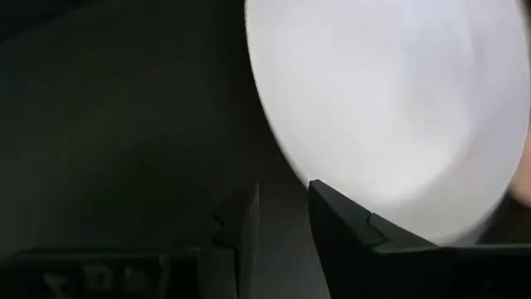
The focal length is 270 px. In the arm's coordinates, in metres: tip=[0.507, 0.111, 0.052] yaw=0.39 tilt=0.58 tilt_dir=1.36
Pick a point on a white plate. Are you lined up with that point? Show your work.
White plate: pixel (392, 77)
Spot straight below the gripper: (247, 190)
Error right in the picture: about 0.110 m
Error up in the picture: about 0.084 m
Picture right, in the arm's axes = (cos(yaw), sin(yaw)) = (cos(0.39), sin(0.39)) = (0.925, 0.380)
Picture up, in the arm's axes = (-sin(yaw), cos(yaw)) = (-0.380, 0.925)
Move = error right * picture right + error up * picture up = 0.110 * (0.925, 0.380) + 0.084 * (-0.380, 0.925) = (0.070, 0.120) m
Goal = tip + move = (0.507, 0.111) + (0.070, 0.120) = (0.577, 0.231) m
Length of the move = sqrt(0.070^2 + 0.120^2) = 0.139 m
Lined up (within 0.02 m)? 0.139 >= 0.02, so no
